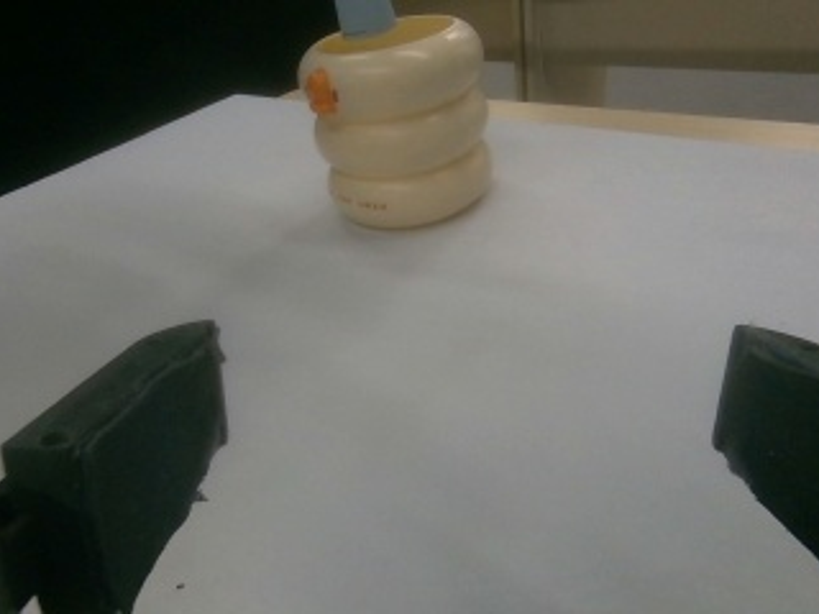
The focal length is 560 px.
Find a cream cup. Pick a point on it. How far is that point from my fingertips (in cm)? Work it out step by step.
Where the fingertips would meet: at (460, 350), depth ≈ 11.2 cm
Cream cup: at (405, 121), depth ≈ 28.9 cm
Forward = object depth − fingertip depth = 28.9 − 11.2 = 17.7 cm
Right of the fingertips ≈ -1.4 cm
Down from the fingertips ≈ -10.6 cm
Straight-line distance = √(forward² + right² + down²) = √(17.7² + (-1.4)² + (-10.6)²) = 20.7 cm
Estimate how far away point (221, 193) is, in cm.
41.4
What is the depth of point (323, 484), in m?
0.197
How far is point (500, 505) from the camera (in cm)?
18.1
